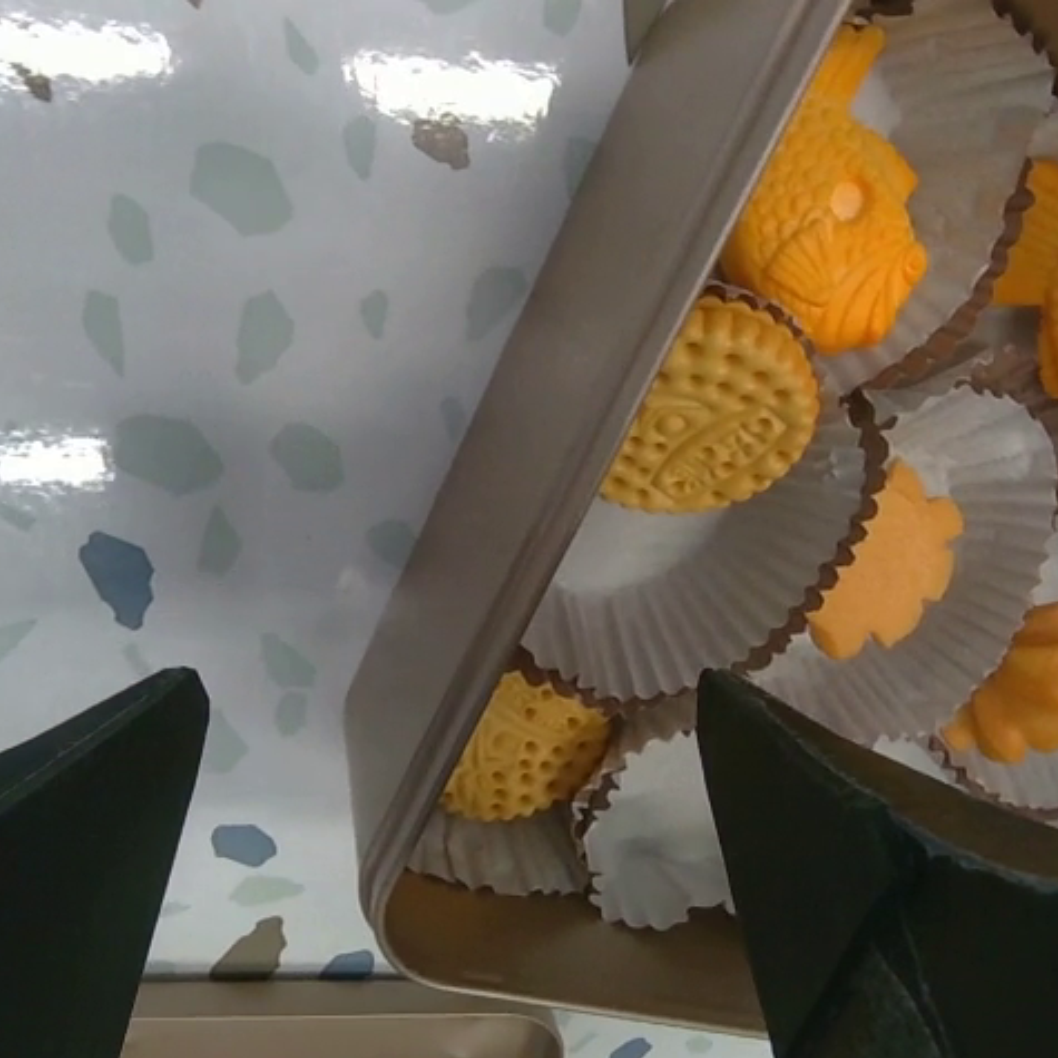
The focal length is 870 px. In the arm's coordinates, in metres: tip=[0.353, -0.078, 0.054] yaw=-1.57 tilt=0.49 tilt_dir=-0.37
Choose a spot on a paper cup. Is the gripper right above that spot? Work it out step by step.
Paper cup: at (978, 451)
Going straight down, the gripper lands at: (447, 684)
Offset right in the picture ≈ 0.118 m
Offset up in the picture ≈ 0.028 m
Picture right, in the arm's axes = (cos(yaw), sin(yaw)) = (cos(-1.57), sin(-1.57)) = (0.001, -1.000)
Picture up, in the arm's axes = (-sin(yaw), cos(yaw)) = (1.000, 0.001)
Move = offset right × picture right + offset up × picture up = 0.118 × (0.001, -1.000) + 0.028 × (1.000, 0.001) = (0.028, -0.118) m
Goal = tip + move = (0.353, -0.078) + (0.028, -0.118) = (0.381, -0.196) m
Length of the move = √(0.028² + (-0.118)²) = 0.121 m
Lined up (within 0.02 m)? 0.121 ≥ 0.02, so no
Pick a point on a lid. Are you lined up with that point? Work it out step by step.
Lid: at (286, 1023)
Going straight down, the gripper lands at: (447, 684)
Offset right in the picture ≈ -0.037 m
Offset up in the picture ≈ -0.125 m
Picture right, in the arm's axes = (cos(yaw), sin(yaw)) = (cos(-1.57), sin(-1.57)) = (0.001, -1.000)
Picture up, in the arm's axes = (-sin(yaw), cos(yaw)) = (1.000, 0.001)
Move = offset right × picture right + offset up × picture up = -0.037 × (0.001, -1.000) + (-0.125) × (1.000, 0.001) = (-0.125, 0.037) m
Goal = tip + move = (0.353, -0.078) + (-0.125, 0.037) = (0.228, -0.041) m
Length of the move = √((-0.125)² + 0.037²) = 0.130 m
Lined up (within 0.02 m)? 0.130 ≥ 0.02, so no
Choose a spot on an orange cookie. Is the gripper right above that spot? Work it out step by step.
Orange cookie: at (898, 569)
Going straight down, the gripper lands at: (447, 684)
Offset right in the picture ≈ 0.104 m
Offset up in the picture ≈ 0.003 m
Picture right, in the arm's axes = (cos(yaw), sin(yaw)) = (cos(-1.57), sin(-1.57)) = (0.001, -1.000)
Picture up, in the arm's axes = (-sin(yaw), cos(yaw)) = (1.000, 0.001)
Move = offset right × picture right + offset up × picture up = 0.104 × (0.001, -1.000) + 0.003 × (1.000, 0.001) = (0.003, -0.104) m
Goal = tip + move = (0.353, -0.078) + (0.003, -0.104) = (0.356, -0.182) m
Length of the move = √(0.003² + (-0.104)²) = 0.104 m
Lined up (within 0.02 m)? 0.104 ≥ 0.02, so no
